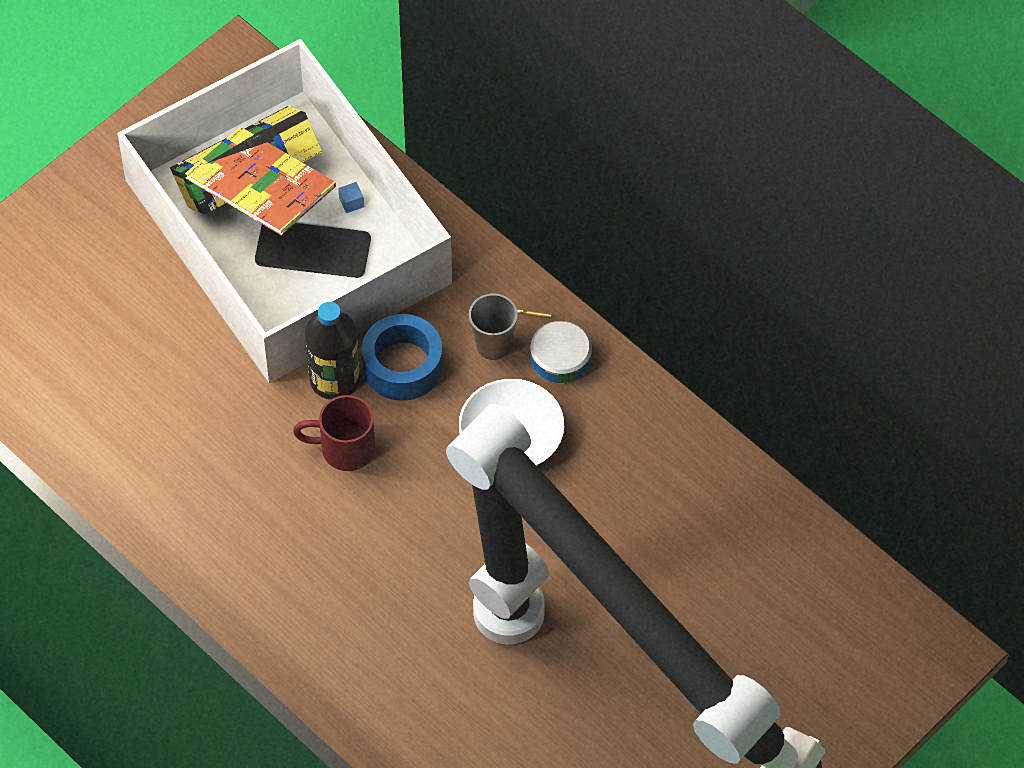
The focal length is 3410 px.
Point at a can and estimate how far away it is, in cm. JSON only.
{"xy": [561, 352], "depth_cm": 470.0}
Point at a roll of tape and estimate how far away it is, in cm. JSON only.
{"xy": [395, 334], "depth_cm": 472.7}
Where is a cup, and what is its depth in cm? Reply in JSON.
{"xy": [493, 325], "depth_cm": 474.2}
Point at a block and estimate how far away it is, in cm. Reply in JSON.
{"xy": [351, 197], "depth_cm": 483.3}
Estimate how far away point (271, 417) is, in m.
4.688
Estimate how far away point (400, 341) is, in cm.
474.5
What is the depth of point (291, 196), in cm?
474.3
